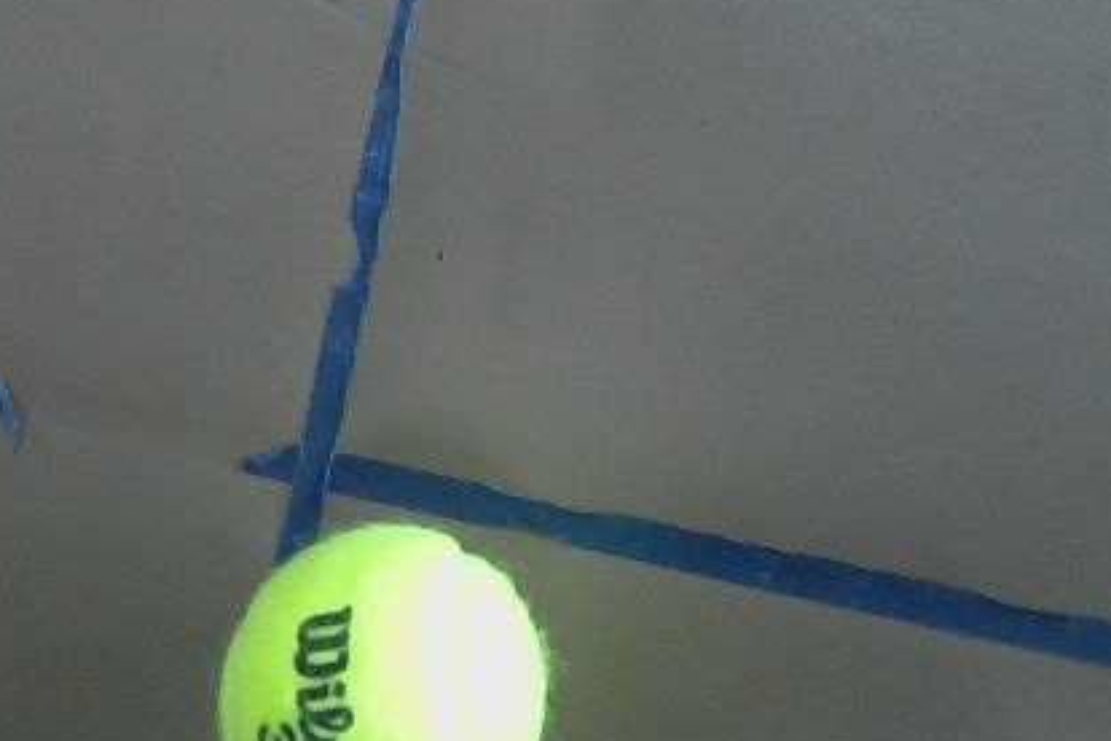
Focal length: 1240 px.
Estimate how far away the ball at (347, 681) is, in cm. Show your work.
Physical size ≈ 6.7 cm
Edge pixels: (221, 681), (546, 681)
Size in the image = 546 − 221 = 325 px
Distance from the camera = focal length × physical size ÷ size in the image = 1240 × 6.7 ÷ 325 = 25.6 cm
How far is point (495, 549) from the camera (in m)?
0.304
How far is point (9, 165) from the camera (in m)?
0.344
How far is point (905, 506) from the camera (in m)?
0.288
